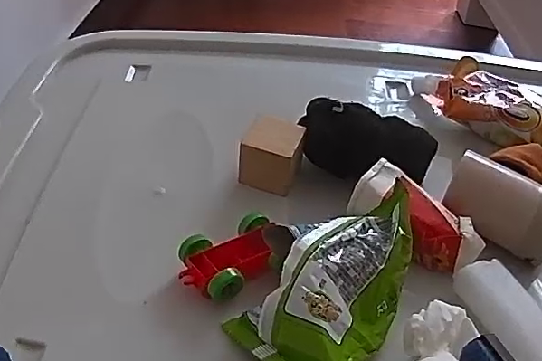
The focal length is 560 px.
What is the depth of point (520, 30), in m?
1.022
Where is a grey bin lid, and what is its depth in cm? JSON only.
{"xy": [90, 185], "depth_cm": 36.4}
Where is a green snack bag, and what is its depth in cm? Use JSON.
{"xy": [330, 299], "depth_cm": 25.1}
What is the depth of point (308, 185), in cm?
37.3
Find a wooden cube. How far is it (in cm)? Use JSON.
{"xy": [273, 154], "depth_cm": 34.8}
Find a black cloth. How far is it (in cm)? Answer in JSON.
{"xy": [366, 140], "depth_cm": 35.4}
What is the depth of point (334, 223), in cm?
28.8
